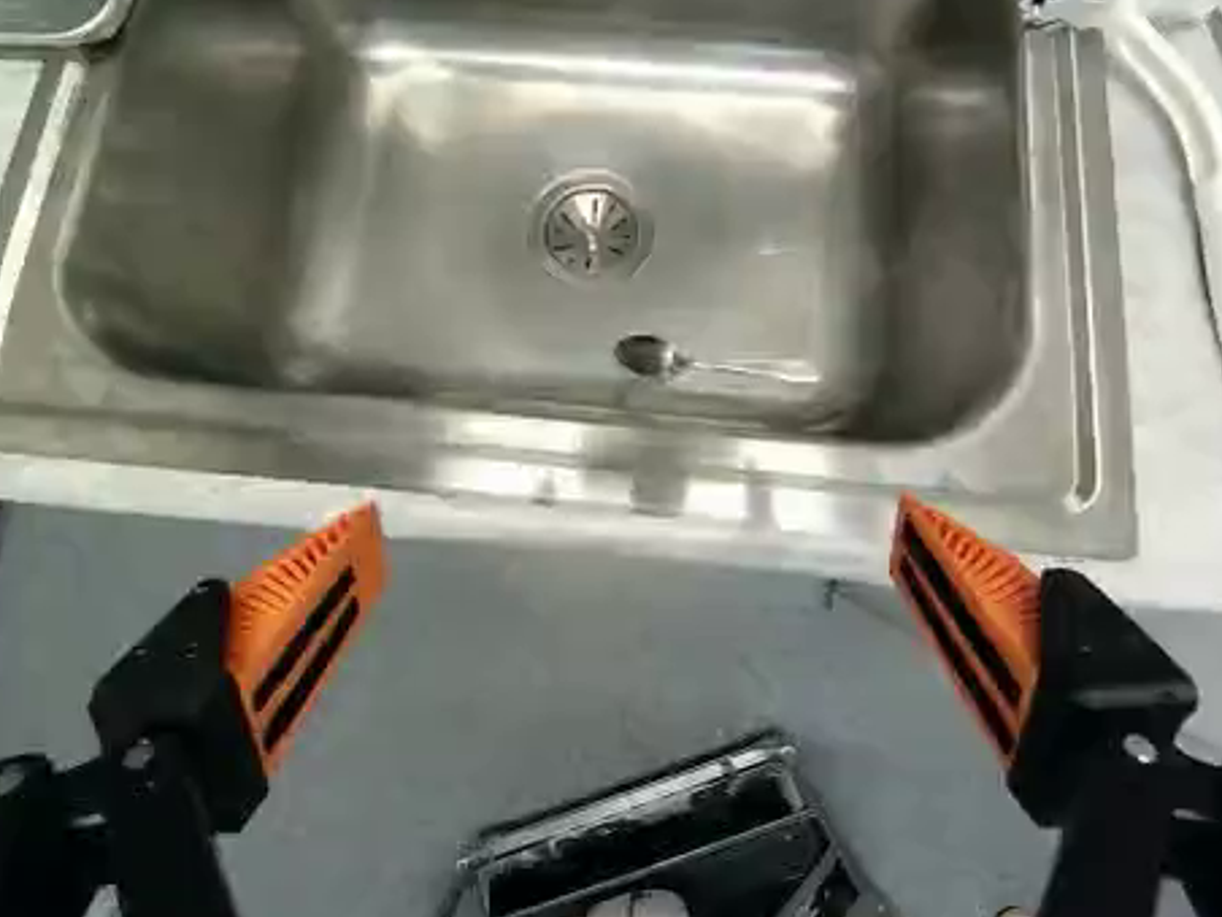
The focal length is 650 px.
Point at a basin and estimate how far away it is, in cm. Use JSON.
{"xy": [496, 79], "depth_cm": 57.2}
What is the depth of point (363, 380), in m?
0.532
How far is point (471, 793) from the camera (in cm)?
106.0
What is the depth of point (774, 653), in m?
1.098
